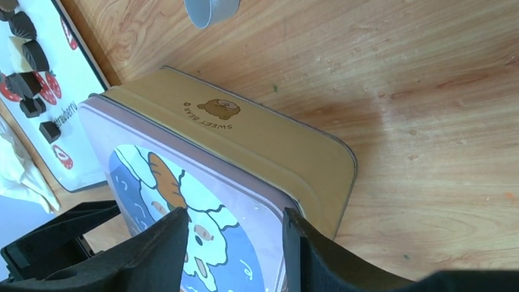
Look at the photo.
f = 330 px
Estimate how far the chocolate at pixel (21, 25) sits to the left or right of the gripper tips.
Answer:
left 24.3 cm
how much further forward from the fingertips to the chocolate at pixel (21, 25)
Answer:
around 26.9 cm
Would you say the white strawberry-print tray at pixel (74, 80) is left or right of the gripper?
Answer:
left
